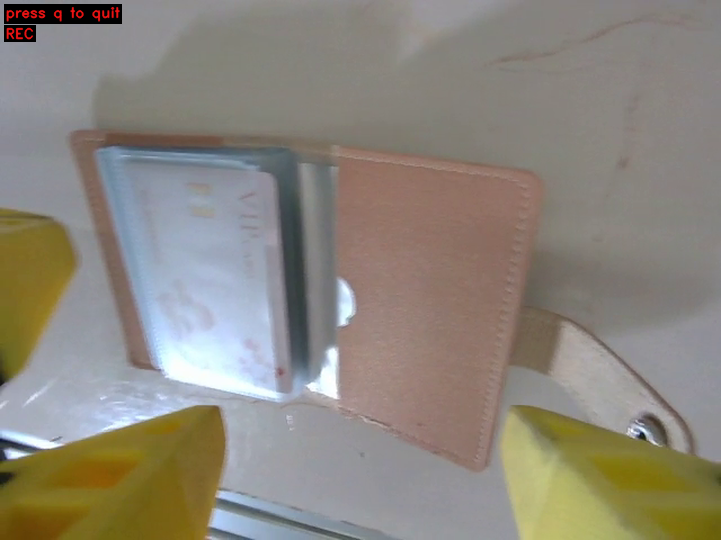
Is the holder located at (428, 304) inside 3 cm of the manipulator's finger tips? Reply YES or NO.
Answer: NO
